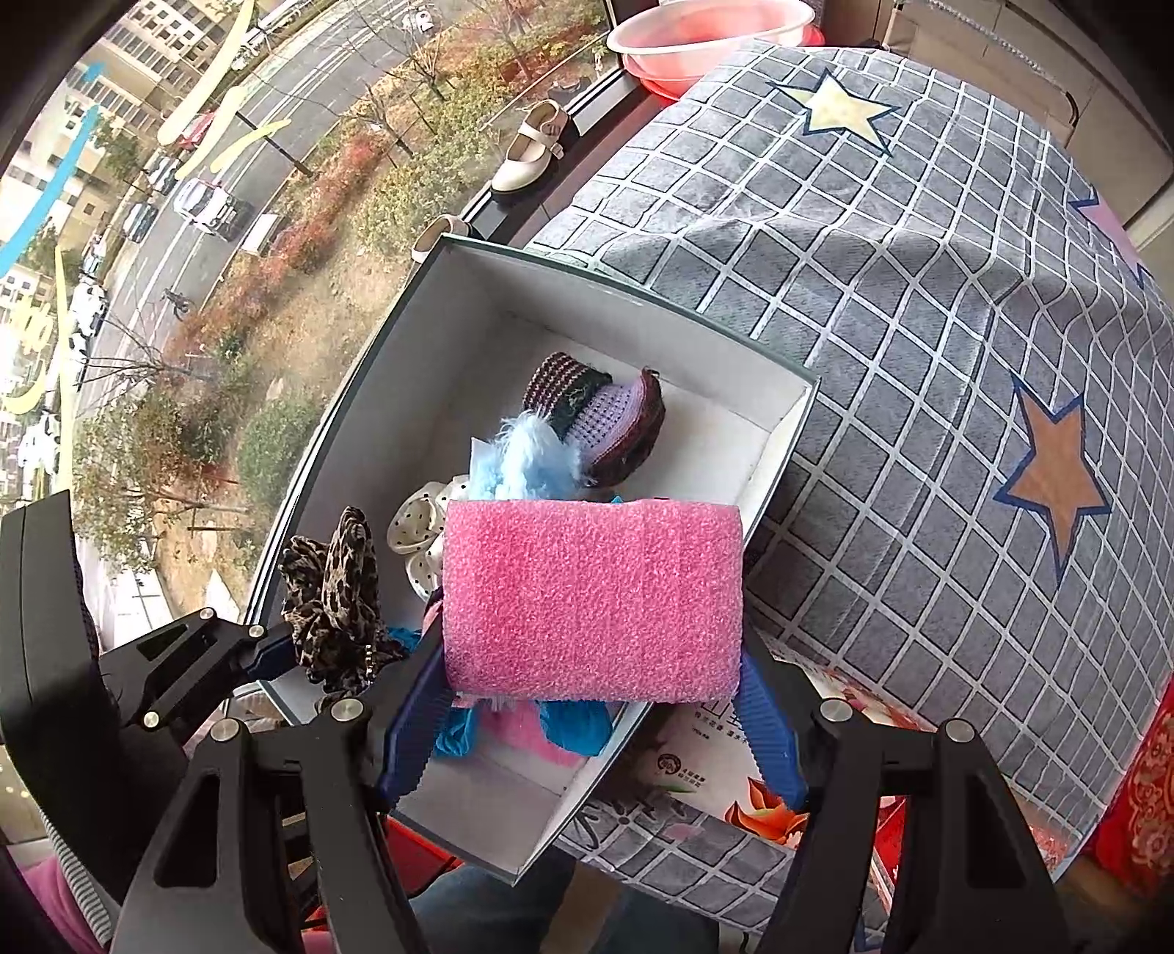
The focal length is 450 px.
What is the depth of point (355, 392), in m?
0.21
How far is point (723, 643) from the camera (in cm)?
9.5
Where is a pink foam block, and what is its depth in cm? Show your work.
Pixel: (593, 599)
Edges: (443, 599), (742, 601)
Span in the image = sqrt((742 - 443)**2 + (601 - 599)**2) = 299 px
Physical span ~ 6.9 cm
Distance from the camera = focal length * physical span / span in the image = 450 * 6.9 / 299 = 10.4 cm
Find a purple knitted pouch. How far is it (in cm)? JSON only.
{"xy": [610, 419], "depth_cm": 22.9}
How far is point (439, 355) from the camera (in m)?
0.26
